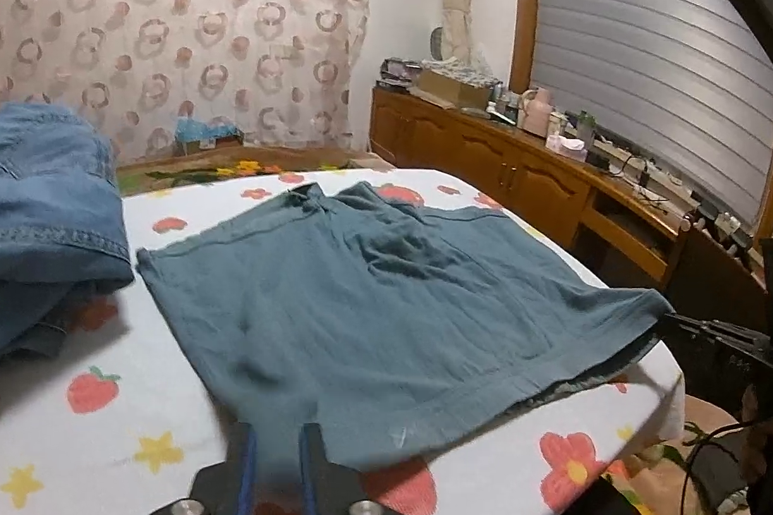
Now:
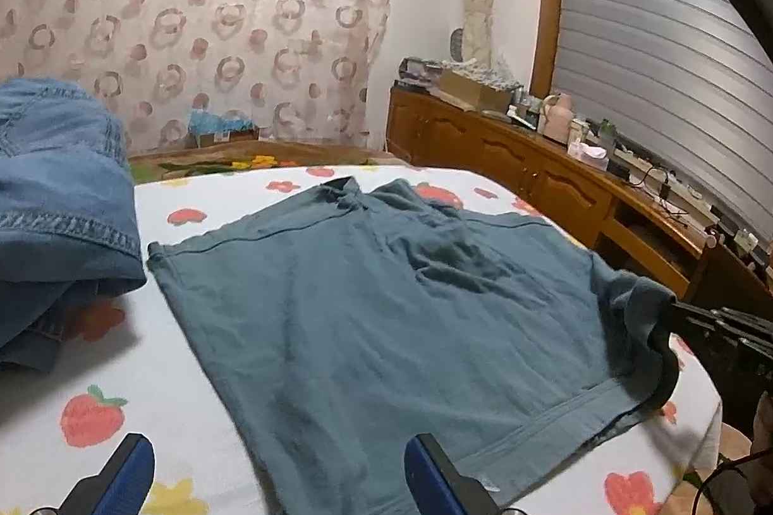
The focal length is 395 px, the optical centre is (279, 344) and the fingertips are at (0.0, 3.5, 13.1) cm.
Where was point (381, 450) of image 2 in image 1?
[327, 409]
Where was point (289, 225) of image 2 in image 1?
[258, 229]
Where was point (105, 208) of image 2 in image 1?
[99, 221]
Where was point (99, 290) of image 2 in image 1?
[96, 289]
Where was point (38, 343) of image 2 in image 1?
[47, 333]
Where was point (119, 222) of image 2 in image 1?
[111, 233]
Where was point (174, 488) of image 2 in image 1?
[158, 440]
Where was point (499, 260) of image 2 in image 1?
[449, 250]
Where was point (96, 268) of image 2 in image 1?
[94, 270]
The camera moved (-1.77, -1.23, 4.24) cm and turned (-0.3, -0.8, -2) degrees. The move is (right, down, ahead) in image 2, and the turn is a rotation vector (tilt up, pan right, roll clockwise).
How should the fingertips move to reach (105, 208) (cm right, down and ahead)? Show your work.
Match in image 1: (99, 221)
Lens distortion: too large to triangulate
Depth ~ 17.3 cm
Right of the camera ~ -8.6 cm
Down from the camera ~ -6.7 cm
From the fingertips = (right, down, depth) - fingertips = (-8.6, -6.7, 17.3) - (0.0, 3.5, 13.1) = (-8.6, -10.2, 4.2) cm
Between the fingers? no
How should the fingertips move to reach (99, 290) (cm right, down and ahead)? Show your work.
Match in image 1: (96, 289)
Lens distortion: too large to triangulate
Depth ~ 19.3 cm
Right of the camera ~ -9.5 cm
Down from the camera ~ -2.9 cm
From the fingertips = (right, down, depth) - fingertips = (-9.5, -2.9, 19.3) - (0.0, 3.5, 13.1) = (-9.5, -6.4, 6.2) cm
Between the fingers? no
